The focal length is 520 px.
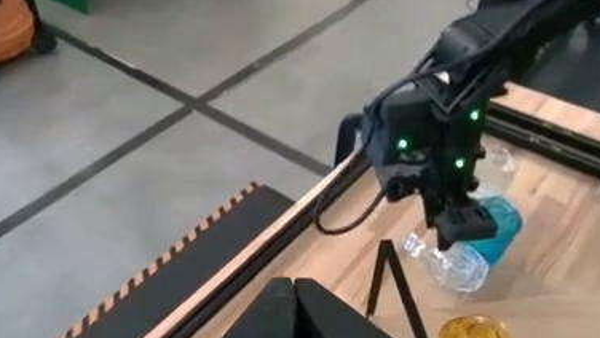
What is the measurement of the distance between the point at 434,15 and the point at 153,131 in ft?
6.239

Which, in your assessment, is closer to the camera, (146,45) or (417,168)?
(417,168)

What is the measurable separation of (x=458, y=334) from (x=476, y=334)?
0.016m

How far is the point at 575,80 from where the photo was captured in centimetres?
255.7

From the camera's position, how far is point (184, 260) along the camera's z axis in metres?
1.772

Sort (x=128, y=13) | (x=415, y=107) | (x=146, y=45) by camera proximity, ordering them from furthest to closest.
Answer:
(x=128, y=13) > (x=146, y=45) > (x=415, y=107)

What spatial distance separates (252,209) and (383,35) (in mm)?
1586

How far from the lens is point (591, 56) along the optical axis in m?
2.719

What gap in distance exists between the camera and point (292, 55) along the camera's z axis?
9.548 ft

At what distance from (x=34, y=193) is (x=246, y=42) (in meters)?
1.501

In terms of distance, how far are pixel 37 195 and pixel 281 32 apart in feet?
5.582

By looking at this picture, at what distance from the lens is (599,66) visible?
2.658 m

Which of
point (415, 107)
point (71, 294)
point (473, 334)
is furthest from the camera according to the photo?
point (71, 294)

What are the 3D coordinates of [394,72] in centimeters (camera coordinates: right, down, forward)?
(48.3, -49.5, 279.8)

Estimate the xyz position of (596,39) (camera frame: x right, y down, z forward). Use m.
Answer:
(1.464, -0.639, 2.773)

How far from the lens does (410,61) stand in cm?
288.0

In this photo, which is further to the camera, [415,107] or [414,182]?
[414,182]

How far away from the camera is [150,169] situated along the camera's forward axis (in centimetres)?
215.7

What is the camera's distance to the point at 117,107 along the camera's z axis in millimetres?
2500

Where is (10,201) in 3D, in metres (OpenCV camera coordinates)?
(-1.173, 0.130, 1.981)

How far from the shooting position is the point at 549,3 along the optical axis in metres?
0.527

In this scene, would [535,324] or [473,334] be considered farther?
[535,324]

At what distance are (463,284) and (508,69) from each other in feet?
1.016
